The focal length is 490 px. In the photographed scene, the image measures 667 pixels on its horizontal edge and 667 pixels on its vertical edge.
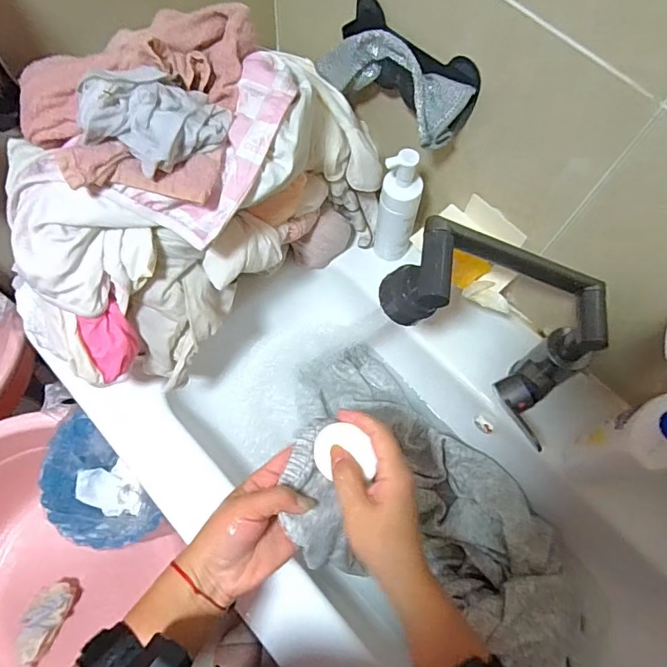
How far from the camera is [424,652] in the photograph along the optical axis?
37.1 centimetres

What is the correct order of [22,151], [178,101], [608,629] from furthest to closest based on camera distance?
1. [608,629]
2. [22,151]
3. [178,101]

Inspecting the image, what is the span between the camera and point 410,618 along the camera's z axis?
1.239 feet

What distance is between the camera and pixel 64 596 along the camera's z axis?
2.515 feet

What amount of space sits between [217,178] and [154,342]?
192mm

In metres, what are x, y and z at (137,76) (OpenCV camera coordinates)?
(-0.160, -0.210, 0.398)

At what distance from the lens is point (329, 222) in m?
0.604

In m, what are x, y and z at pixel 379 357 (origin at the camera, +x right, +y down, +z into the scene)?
(0.064, 0.034, 0.683)

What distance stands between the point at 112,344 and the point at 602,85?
0.482 meters

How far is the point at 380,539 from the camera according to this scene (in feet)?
1.285

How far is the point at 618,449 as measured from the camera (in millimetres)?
466

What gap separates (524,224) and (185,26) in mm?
387

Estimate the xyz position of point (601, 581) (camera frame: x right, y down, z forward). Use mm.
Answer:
(309, 287, 562)

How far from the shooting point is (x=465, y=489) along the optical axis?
60.6cm

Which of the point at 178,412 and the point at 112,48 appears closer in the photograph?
the point at 112,48

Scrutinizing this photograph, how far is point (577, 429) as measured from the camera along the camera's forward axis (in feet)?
1.884

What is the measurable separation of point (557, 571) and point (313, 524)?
321 millimetres

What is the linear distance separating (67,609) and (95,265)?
0.640 m

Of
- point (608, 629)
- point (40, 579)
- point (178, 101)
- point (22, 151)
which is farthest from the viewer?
point (40, 579)

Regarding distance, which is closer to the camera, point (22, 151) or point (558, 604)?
point (22, 151)

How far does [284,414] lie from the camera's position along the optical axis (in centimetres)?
67.2

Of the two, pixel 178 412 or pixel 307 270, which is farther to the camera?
pixel 307 270

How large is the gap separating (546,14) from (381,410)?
0.458m
